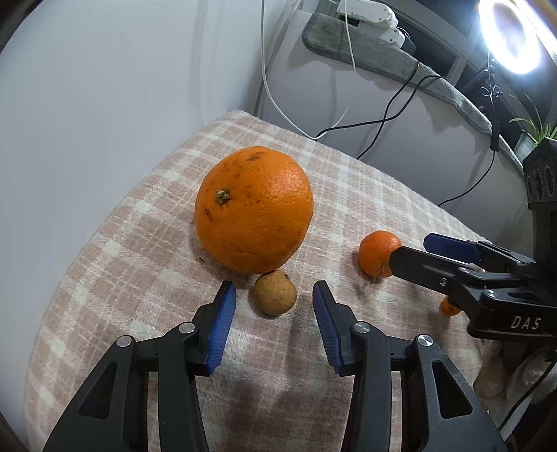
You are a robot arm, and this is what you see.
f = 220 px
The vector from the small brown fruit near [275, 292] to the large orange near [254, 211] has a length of 1.7 inches.
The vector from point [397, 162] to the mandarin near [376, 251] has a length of 14.5 inches.
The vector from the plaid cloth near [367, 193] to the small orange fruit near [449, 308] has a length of 6.1 inches.
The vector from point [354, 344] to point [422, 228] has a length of 8.8 inches.
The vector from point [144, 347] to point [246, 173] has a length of 3.5 inches.
